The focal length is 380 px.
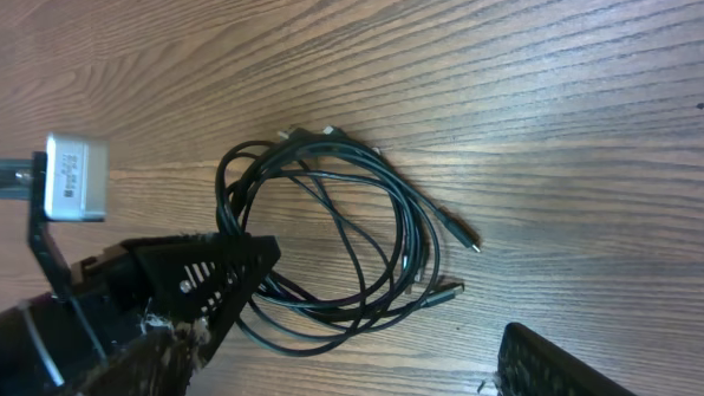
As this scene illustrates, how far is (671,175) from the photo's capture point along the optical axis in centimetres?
21.3

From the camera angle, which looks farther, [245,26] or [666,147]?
[245,26]

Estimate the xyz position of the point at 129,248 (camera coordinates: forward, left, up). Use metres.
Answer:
(0.221, 0.129, -0.029)

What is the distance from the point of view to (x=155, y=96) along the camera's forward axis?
0.404m

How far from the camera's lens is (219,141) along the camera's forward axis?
0.372 m

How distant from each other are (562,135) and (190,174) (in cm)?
34.0

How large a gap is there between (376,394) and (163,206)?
0.987ft

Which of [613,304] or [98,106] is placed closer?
[613,304]

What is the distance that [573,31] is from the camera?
0.223 m

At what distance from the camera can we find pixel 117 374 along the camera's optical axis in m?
0.066

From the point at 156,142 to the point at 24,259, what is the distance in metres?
0.426

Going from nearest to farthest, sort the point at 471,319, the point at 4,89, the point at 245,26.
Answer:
the point at 471,319 < the point at 245,26 < the point at 4,89

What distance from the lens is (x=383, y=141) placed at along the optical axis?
0.292m

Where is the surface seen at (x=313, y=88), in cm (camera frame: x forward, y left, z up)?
(31.2, 3.1, 8.9)

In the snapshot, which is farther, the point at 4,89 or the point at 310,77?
the point at 4,89

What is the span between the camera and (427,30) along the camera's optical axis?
262 millimetres

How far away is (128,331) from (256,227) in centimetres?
18.9

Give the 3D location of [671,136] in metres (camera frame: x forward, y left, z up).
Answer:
(0.210, -0.177, 0.034)

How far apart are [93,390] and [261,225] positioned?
1.009ft

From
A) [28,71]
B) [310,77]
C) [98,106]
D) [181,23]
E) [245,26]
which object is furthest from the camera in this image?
[28,71]

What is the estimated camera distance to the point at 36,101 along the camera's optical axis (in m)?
0.521

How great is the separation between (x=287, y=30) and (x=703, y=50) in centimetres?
26.9

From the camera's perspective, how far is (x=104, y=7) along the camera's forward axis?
0.419m
